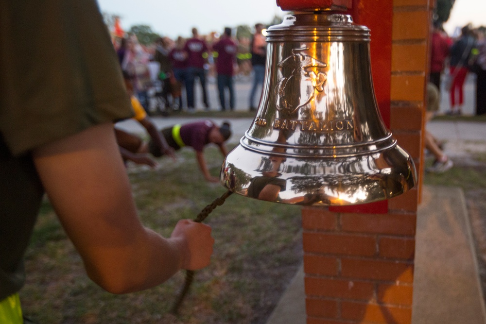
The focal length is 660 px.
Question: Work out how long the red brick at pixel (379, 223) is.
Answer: 0.18 metres

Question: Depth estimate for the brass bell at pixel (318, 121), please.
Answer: 1.04 metres

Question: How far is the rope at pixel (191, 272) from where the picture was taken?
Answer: 1.24 metres

